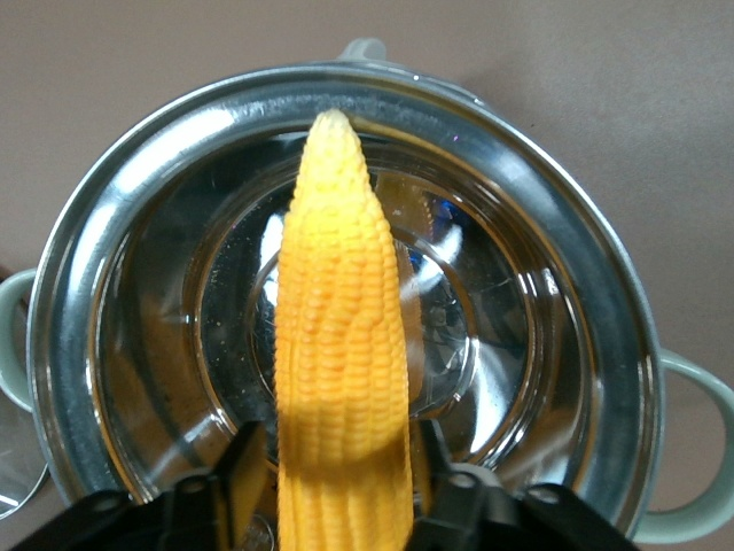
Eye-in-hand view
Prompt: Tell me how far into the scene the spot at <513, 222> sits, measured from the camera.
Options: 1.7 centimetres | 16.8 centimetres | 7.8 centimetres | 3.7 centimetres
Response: 16.8 centimetres

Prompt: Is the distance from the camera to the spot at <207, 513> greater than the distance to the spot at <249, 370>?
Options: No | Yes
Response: No

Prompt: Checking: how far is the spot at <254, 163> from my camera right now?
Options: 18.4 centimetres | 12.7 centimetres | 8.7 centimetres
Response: 18.4 centimetres

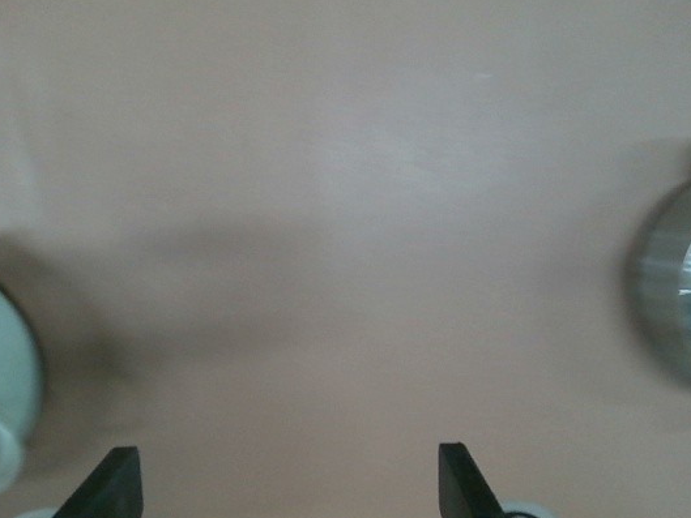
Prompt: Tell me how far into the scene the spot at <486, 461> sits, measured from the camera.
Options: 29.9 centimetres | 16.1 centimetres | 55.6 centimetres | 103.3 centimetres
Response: 55.6 centimetres

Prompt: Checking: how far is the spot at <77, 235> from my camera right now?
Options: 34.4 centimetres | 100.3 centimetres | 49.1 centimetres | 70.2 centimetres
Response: 49.1 centimetres

